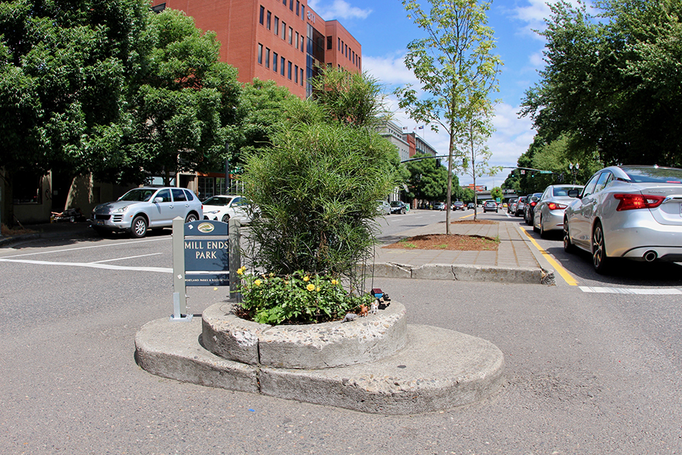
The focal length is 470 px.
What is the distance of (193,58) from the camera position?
22.1 metres

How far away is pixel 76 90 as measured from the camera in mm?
13578

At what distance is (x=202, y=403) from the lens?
3059 millimetres

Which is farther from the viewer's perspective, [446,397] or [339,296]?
[339,296]

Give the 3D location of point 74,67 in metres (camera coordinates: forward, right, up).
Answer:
(13.05, -7.40, 4.43)

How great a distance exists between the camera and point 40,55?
499 inches

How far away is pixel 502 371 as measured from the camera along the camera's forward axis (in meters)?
3.27

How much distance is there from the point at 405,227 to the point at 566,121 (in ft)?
31.3

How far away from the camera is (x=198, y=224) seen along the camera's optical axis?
4.57 m

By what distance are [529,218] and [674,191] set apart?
53.2ft

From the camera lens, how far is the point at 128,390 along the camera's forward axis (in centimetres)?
328

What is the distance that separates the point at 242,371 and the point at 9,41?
14.9 m

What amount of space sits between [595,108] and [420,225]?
31.3ft

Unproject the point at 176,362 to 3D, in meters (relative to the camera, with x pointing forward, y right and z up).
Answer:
(3.44, -1.21, -0.99)

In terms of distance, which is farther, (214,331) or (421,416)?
(214,331)

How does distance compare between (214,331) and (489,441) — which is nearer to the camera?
(489,441)

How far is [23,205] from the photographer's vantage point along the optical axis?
72.1 ft

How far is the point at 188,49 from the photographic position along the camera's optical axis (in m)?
22.4

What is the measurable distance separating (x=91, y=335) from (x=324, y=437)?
10.2 feet

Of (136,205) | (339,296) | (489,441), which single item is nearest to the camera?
(489,441)

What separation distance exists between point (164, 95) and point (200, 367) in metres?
19.0

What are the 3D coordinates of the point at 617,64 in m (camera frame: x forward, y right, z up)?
(18.64, 11.00, 6.46)

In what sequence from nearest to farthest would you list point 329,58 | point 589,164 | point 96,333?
point 96,333
point 589,164
point 329,58
